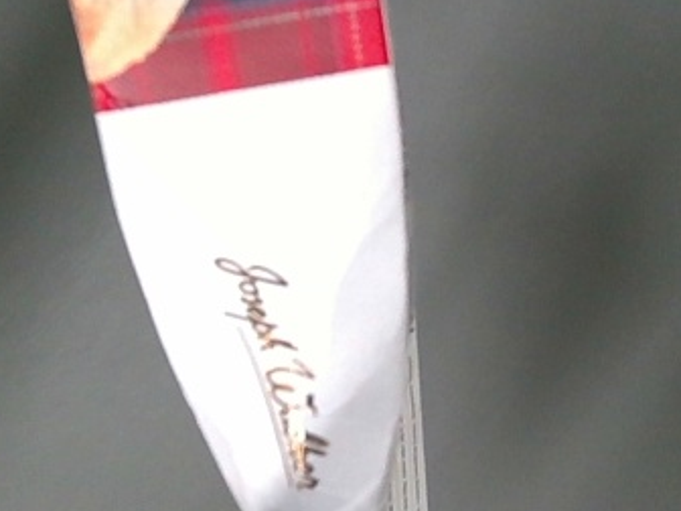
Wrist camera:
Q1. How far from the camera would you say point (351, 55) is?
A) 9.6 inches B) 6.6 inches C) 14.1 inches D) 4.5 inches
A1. D

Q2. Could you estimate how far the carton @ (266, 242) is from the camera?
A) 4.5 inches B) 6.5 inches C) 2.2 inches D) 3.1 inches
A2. A

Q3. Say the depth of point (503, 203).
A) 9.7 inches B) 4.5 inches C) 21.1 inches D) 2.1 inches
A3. C

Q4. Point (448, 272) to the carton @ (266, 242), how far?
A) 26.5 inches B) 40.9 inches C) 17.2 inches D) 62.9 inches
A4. C

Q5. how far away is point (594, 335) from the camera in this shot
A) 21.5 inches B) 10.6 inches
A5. A

